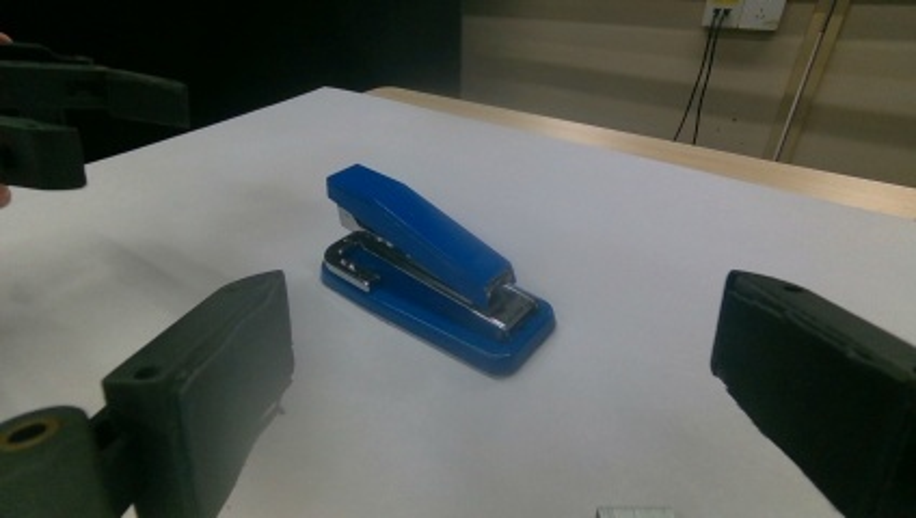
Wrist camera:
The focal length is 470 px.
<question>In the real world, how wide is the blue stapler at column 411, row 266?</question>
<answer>approx. 5.8 cm</answer>
